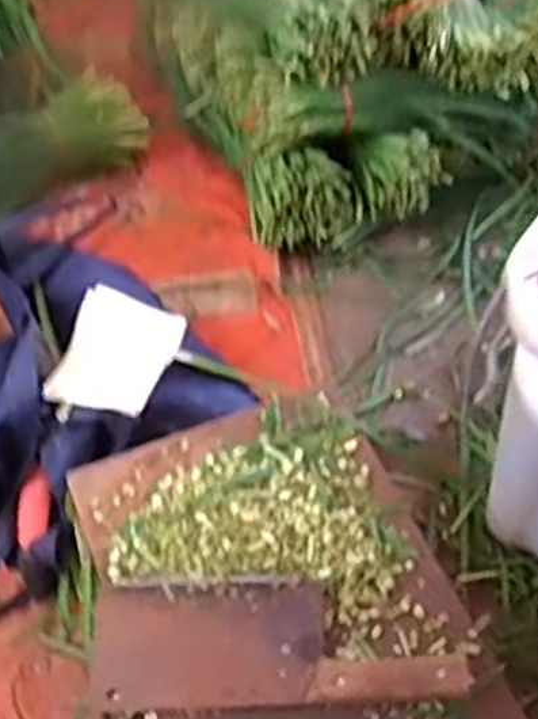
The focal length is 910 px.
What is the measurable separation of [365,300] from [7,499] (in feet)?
1.595

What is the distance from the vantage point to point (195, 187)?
1.229m

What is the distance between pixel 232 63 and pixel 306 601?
0.655 meters

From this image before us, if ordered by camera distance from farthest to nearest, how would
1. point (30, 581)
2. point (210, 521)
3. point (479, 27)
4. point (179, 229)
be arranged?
point (179, 229) → point (479, 27) → point (30, 581) → point (210, 521)

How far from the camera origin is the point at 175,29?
3.917 ft

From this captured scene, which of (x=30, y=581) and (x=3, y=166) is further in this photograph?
(x=3, y=166)

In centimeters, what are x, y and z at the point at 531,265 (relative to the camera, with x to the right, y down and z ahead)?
(19.4, -7.0, 66.1)

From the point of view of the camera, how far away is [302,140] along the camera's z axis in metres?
1.038

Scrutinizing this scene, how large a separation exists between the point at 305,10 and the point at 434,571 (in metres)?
0.598

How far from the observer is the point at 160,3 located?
1247 mm

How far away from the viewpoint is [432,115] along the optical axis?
3.463 feet

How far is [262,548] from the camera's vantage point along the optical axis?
2.487 ft

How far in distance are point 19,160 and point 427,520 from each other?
2.324 feet

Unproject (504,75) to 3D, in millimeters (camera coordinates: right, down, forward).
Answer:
(281, -338, 1063)

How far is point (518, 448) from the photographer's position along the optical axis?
0.773 m

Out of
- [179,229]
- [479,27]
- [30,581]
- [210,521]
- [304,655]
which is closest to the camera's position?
[304,655]

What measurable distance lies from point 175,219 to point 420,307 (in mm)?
350

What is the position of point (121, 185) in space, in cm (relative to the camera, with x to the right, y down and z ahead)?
(-20.3, -24.0, 125.0)

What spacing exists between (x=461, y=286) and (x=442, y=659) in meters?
0.542

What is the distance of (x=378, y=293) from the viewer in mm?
1109

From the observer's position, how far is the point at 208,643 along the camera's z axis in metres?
0.714

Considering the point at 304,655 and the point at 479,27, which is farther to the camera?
the point at 479,27

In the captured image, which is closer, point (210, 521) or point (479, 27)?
point (210, 521)
